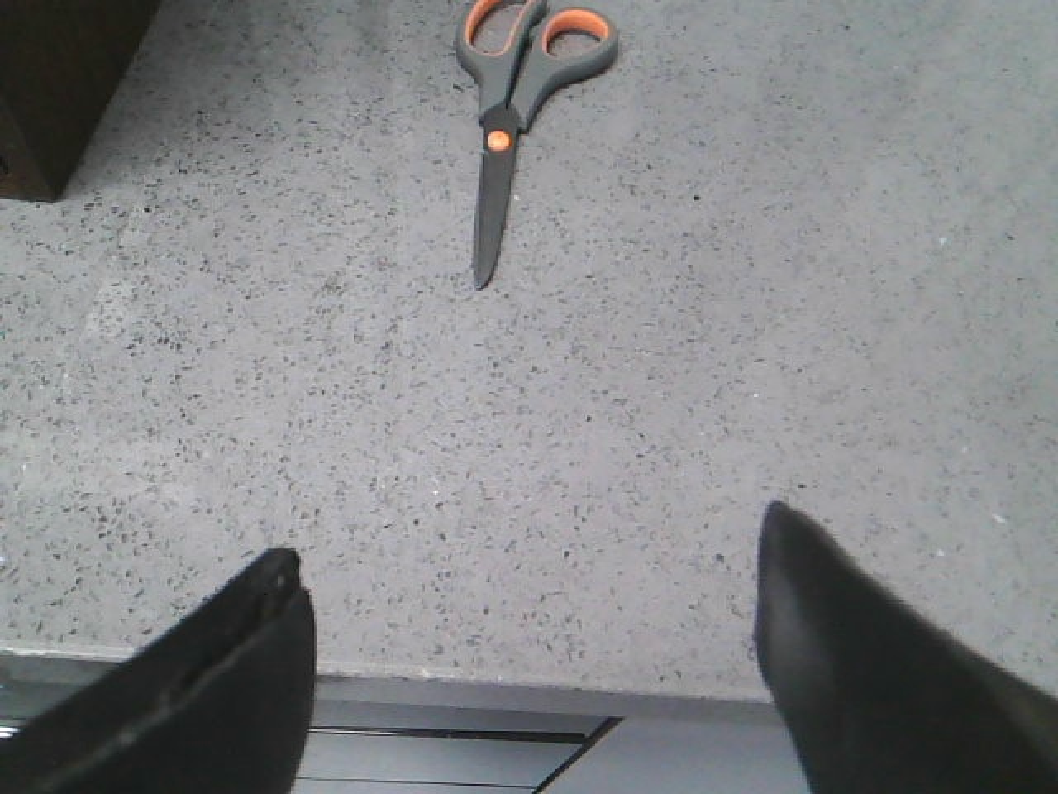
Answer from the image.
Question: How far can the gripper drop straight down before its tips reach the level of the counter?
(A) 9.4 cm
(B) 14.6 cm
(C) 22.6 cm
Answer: (B)

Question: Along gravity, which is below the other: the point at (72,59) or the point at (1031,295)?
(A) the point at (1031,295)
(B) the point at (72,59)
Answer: (A)

